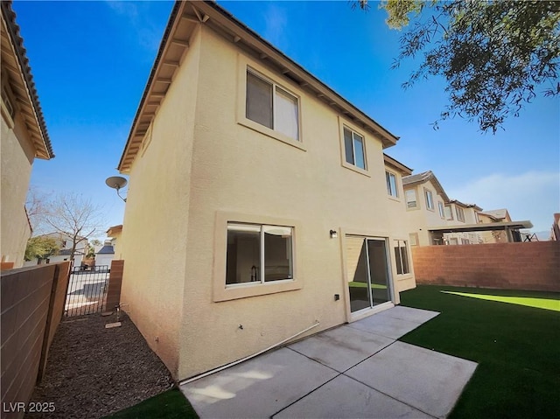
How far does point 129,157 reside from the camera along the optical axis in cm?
1312

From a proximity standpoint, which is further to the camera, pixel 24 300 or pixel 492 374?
pixel 492 374

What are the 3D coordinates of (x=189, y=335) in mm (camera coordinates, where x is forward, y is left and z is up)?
(4480, 1779, -2475)

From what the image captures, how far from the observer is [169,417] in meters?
3.40

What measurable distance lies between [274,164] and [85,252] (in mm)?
52240

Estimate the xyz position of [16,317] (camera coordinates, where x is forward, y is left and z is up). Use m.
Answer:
(2.68, 3.10, -1.27)

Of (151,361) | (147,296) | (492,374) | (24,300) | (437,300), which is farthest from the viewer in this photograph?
(437,300)

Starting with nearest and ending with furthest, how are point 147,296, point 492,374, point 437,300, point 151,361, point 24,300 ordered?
point 24,300 < point 492,374 < point 151,361 < point 147,296 < point 437,300

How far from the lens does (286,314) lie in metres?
6.05

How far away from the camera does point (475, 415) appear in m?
3.30

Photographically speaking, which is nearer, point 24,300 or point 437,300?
point 24,300

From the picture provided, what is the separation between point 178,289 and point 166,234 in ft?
5.79

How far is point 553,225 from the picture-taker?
61.5 ft

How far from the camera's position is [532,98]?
4.62 meters

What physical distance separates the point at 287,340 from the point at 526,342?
19.8 feet

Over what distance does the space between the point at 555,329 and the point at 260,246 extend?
8.84m

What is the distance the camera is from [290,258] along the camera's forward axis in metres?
6.57

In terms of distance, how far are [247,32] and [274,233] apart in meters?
5.31

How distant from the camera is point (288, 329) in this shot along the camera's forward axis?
603 centimetres

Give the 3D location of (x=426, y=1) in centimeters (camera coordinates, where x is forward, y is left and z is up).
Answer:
(496, -318, 453)

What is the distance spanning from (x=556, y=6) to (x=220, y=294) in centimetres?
761

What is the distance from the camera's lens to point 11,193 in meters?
9.65

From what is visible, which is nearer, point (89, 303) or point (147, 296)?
point (147, 296)
